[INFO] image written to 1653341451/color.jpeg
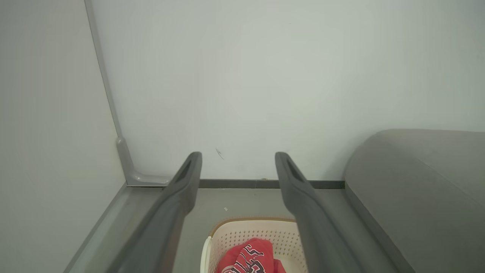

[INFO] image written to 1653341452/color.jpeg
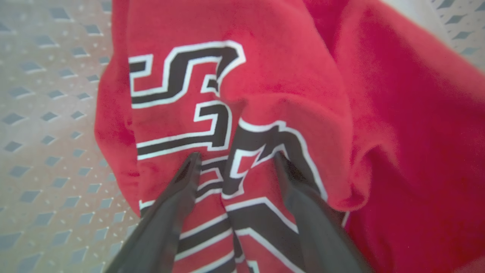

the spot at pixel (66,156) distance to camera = 128 millimeters
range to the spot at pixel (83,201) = 133 millimeters
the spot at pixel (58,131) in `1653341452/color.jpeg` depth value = 118 millimeters
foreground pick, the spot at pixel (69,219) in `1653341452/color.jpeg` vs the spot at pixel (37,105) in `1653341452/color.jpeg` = the spot at pixel (37,105) in `1653341452/color.jpeg`
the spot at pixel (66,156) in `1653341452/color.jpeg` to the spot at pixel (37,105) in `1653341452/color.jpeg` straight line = 48 millimeters
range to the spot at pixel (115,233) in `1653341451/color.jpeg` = 564 millimeters
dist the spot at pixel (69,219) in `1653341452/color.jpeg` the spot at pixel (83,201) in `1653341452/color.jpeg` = 15 millimeters
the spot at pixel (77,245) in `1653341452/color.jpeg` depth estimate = 117 millimeters
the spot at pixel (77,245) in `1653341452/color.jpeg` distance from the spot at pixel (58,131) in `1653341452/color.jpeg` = 77 millimeters
